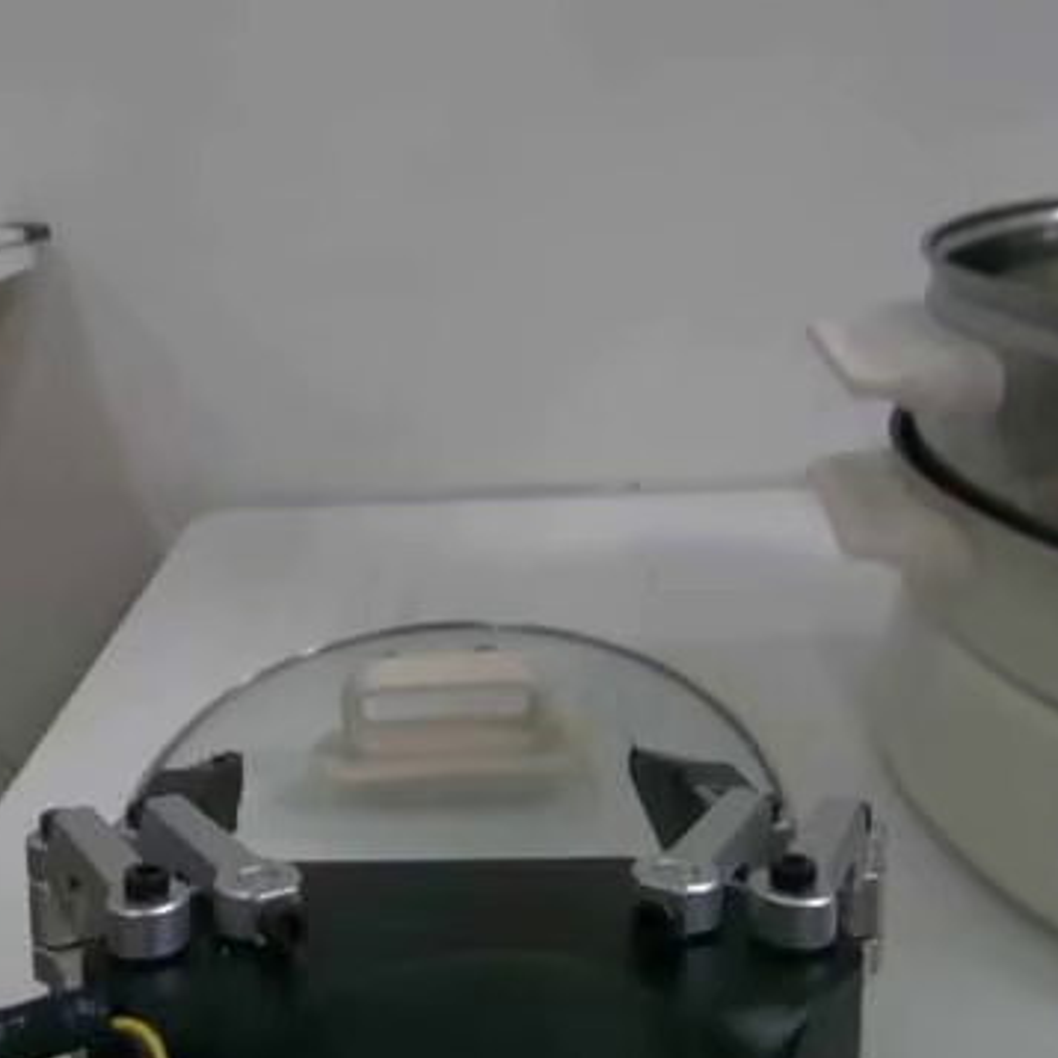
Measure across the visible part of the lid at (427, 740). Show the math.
Physical size ≈ 27.3 cm
Edge pixels: (179, 740), (751, 740)
Size in pixels = 751 - 179 = 572 px
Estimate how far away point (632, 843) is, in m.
0.395
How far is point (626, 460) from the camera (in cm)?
71.0
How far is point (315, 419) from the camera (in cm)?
72.6
